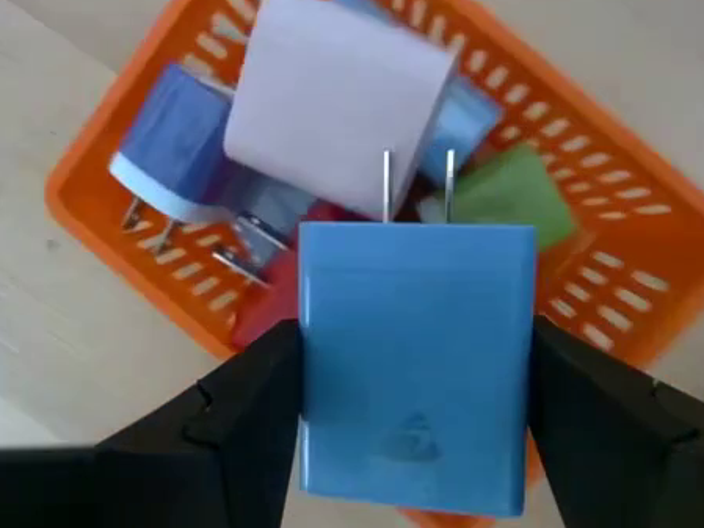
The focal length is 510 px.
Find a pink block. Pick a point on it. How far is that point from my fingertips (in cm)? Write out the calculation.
Where the fingertips would meet: at (417, 342), depth ≈ 10.9 cm
Pink block: at (331, 110), depth ≈ 10.9 cm
Forward = object depth − fingertip depth = 10.9 − 10.9 = 0.0 cm
Right of the fingertips ≈ -1.8 cm
Down from the fingertips ≈ -5.0 cm
Distance = √(forward² + right² + down²) = √(0.0² + (-1.8)² + (-5.0)²) = 5.3 cm
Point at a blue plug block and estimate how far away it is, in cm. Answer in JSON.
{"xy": [414, 361], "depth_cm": 9.3}
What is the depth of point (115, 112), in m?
0.132
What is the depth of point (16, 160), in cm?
19.9
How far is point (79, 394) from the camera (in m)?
0.208
